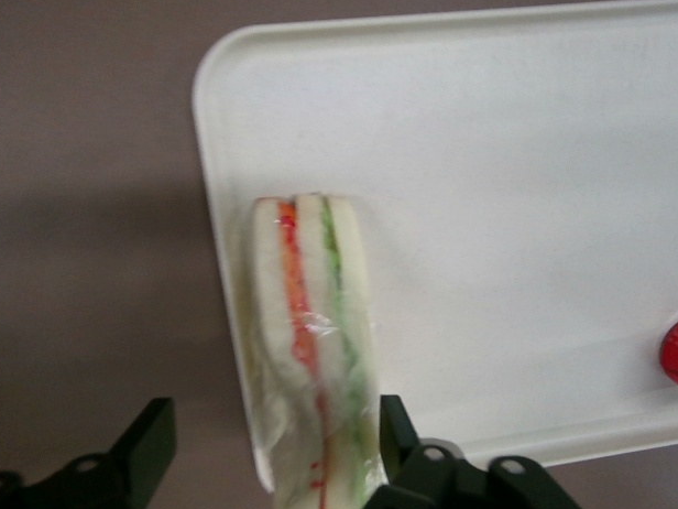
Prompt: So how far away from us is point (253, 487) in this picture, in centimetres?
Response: 26.6 cm

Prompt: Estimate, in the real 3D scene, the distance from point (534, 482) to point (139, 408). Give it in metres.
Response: 0.221 m

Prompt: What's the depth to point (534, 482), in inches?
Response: 3.8 in

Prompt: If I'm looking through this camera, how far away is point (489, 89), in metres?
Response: 0.224 m

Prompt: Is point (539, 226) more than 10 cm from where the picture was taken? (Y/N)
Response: Y

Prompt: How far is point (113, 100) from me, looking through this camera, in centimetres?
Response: 20.5 cm

